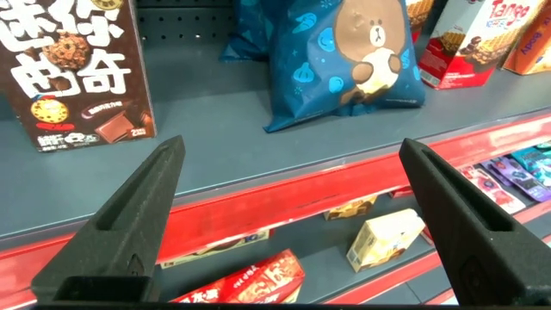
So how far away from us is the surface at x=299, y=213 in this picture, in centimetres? The depth is 24.7 centimetres.
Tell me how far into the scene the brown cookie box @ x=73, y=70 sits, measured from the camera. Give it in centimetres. Close to 19.3 centimetres.
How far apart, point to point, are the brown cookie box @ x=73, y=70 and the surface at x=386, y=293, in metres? About 0.750 metres, straight-line.
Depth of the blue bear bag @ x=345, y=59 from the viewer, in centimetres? Its depth is about 26.0 centimetres.
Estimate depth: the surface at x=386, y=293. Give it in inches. Close to 26.7 inches.
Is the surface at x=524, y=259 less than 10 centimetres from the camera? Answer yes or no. Yes
